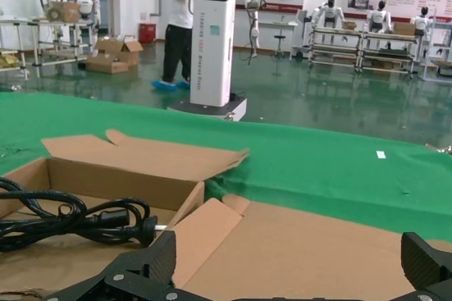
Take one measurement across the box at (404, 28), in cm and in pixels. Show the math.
Real span ~ 34.2 cm
Endpoints: (394, 27), (414, 30)
Span in the image = sqrt((414 - 394)**2 + (30 - 27)**2) = 20 px
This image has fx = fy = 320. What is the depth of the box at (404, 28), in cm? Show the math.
Depth = focal length * real span / span in the image = 320 * 34.2 / 20 = 547.2 cm
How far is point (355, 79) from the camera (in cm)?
519.3
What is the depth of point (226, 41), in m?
2.53
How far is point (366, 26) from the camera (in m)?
5.85
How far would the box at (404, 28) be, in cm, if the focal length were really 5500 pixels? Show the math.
Depth = focal length * real span / span in the image = 5500 * 34.2 / 20 = 9405.0 cm
